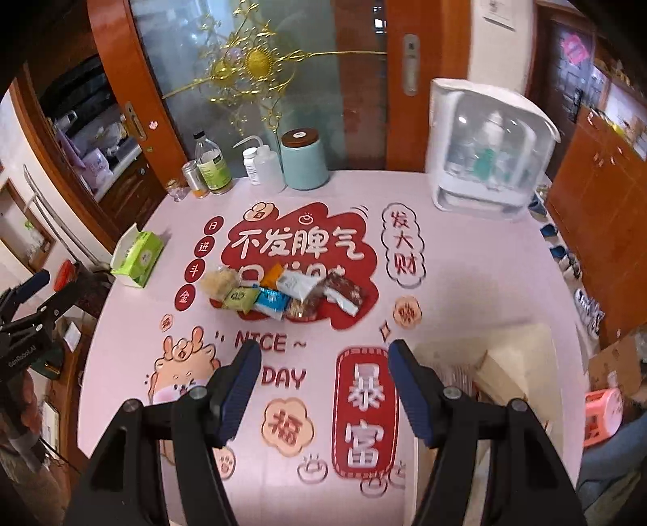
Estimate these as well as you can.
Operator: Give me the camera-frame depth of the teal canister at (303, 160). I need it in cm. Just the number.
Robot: 51.9
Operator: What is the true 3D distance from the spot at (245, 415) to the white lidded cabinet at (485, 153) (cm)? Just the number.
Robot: 65.7
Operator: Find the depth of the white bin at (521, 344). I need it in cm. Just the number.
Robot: 30.9
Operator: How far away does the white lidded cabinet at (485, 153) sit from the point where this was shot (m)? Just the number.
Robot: 0.382
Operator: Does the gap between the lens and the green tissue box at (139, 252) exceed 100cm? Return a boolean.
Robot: False
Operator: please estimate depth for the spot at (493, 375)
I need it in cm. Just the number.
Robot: 29.7
